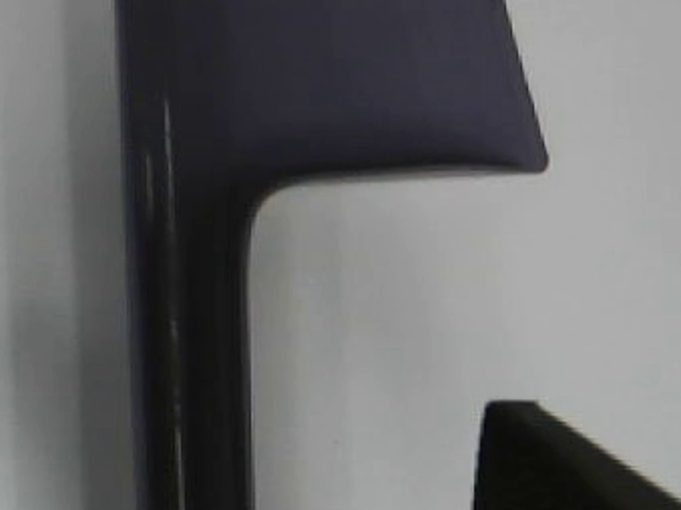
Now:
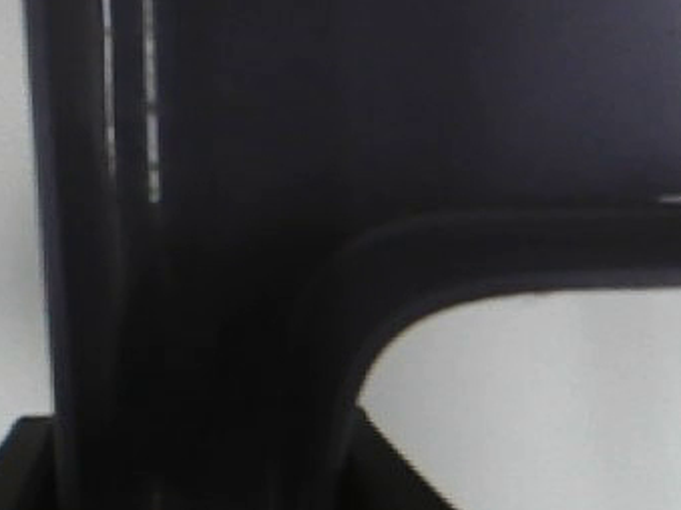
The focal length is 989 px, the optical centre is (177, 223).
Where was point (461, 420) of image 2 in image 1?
[329, 321]
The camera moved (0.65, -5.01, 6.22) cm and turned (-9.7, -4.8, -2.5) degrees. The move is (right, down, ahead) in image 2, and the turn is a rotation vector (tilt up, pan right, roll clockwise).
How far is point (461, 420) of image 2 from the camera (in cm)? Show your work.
In image 1: (329, 321)
Lens distortion: small
Without the rotation = (329, 321) rotated by (9.7, 4.8, 2.5) degrees = (414, 162)
Parallax in y = 162 - 420 = -258 px
Pixels from centre = 162 - 223 = -61 px
Depth = (focal length * move down - pixels from centre * move ahead) / parallax = (989 * (-5.01) - (-61) * 6.22) / (-258) = (-4954.89 - (-379.42)) / (-258) = -4575.47 / (-258) = 17.7 cm
